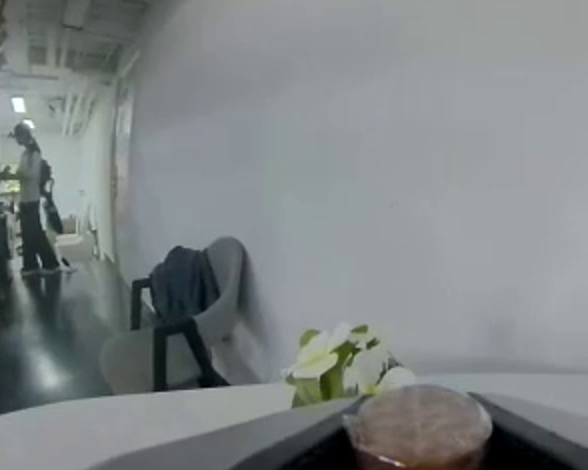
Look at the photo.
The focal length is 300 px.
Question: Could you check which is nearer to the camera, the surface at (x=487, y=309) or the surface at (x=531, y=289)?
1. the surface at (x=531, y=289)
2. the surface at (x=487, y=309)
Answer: 1

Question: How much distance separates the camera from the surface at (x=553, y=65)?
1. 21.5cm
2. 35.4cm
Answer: 2

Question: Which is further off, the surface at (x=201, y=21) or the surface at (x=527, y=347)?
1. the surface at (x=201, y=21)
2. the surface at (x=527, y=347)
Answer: 1

